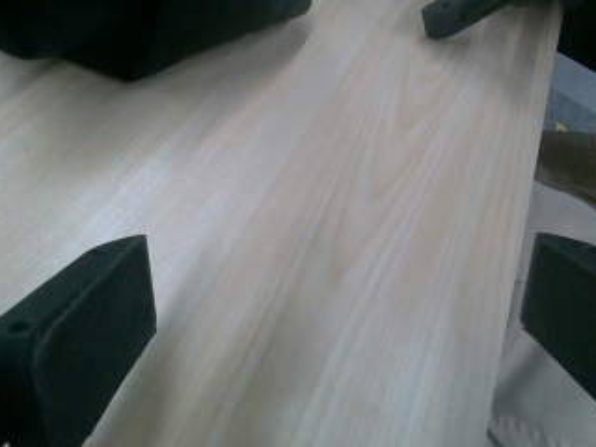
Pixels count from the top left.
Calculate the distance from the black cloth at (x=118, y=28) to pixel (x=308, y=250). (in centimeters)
10.0 cm
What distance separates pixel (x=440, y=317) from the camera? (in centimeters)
15.4 cm
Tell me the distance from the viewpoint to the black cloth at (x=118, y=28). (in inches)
5.3 in
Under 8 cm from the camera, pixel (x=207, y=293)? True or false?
false
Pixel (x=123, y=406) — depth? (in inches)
4.4 in
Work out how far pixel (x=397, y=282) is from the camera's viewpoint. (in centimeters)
15.5 cm
